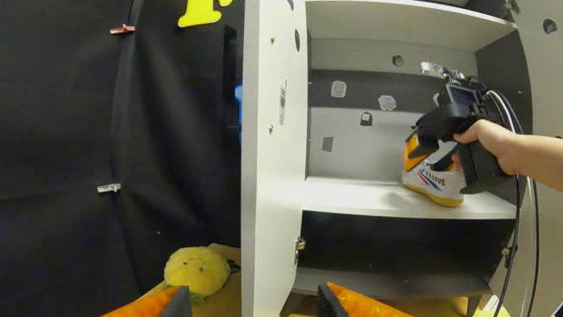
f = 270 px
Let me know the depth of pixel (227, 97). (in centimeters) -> 84.6 cm
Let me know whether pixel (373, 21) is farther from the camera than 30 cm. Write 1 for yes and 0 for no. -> 1
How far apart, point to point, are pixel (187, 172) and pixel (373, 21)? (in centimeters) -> 78.7 cm
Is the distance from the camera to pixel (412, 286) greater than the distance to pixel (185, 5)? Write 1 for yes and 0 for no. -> 0
